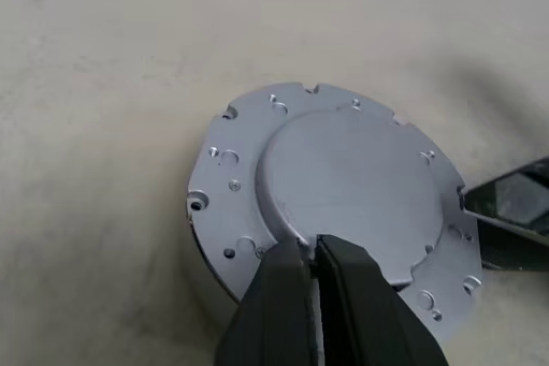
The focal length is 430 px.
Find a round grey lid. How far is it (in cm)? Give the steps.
Position in the image: (298, 162)
Opposite edges: (192, 174), (476, 229)
Apparent size = √((476 − 192)² + (229 − 174)²) = 289 px
Actual size ≈ 8.0 cm
Depth = focal length × actual size ÷ apparent size = 430 × 8.0 ÷ 289 = 11.9 cm
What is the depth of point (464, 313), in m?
0.11
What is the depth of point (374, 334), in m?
0.06
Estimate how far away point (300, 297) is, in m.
0.07
